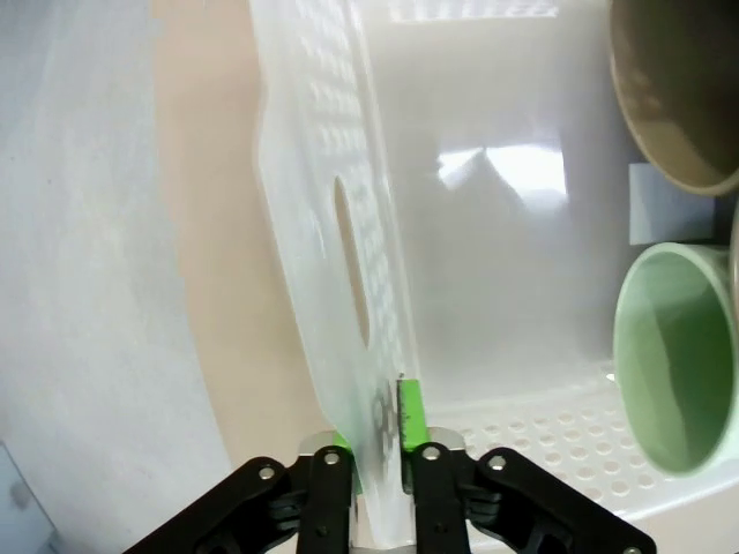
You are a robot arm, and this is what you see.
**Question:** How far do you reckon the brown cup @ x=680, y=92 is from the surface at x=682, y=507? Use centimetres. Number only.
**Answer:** 27.5

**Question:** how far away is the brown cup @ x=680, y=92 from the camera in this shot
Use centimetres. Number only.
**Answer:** 12.3

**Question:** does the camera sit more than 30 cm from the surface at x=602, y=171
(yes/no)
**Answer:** no

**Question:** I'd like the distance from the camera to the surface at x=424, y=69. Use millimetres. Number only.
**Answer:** 154

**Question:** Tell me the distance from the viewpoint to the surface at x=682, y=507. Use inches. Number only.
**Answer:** 8.2

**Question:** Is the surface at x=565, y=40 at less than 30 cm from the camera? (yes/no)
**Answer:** yes

